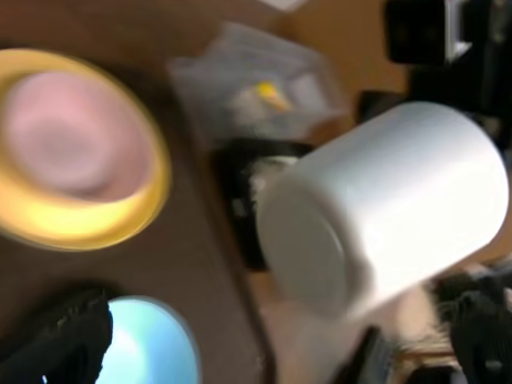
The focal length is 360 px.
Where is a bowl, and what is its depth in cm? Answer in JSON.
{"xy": [387, 206], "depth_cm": 12.3}
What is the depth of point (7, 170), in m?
0.276
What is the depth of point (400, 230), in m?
0.124
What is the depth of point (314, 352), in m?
0.507
